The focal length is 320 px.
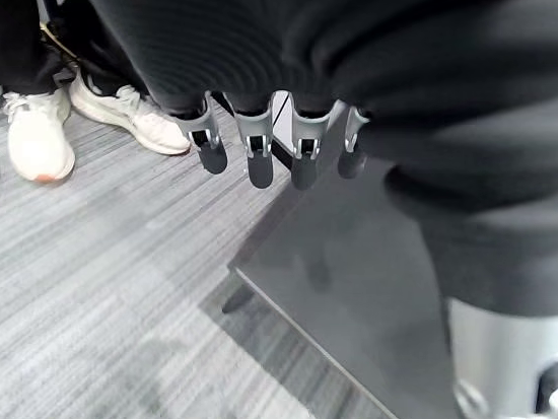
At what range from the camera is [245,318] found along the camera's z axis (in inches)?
23.06

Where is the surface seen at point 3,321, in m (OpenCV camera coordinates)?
(-0.396, 0.161, 0.454)

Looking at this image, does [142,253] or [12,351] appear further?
[142,253]

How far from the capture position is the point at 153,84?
0.080 meters

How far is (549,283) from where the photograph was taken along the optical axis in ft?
0.191

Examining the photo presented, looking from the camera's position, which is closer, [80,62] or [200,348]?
[200,348]

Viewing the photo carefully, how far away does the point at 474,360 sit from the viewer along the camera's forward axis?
0.077 meters

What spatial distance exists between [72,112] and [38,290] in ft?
1.228

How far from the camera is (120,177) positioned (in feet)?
2.051

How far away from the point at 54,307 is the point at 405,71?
0.591 meters

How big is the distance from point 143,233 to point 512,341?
0.599 meters

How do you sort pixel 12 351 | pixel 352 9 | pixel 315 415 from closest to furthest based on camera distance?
pixel 352 9, pixel 12 351, pixel 315 415

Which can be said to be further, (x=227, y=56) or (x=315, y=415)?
(x=315, y=415)

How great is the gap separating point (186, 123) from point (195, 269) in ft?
1.632

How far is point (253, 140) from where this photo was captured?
0.508 ft

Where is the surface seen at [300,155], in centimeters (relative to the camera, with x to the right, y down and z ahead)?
(1.1, -2.7, 16.4)

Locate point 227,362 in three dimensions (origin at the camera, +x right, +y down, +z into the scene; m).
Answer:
(-0.090, 0.269, 0.539)

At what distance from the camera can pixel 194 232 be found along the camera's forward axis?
0.623m

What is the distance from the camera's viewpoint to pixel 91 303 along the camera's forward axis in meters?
0.502

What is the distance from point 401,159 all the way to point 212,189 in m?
0.646

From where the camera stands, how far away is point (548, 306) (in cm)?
6.1

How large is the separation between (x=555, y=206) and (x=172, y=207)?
0.638 metres

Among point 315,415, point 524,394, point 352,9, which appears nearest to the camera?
point 352,9
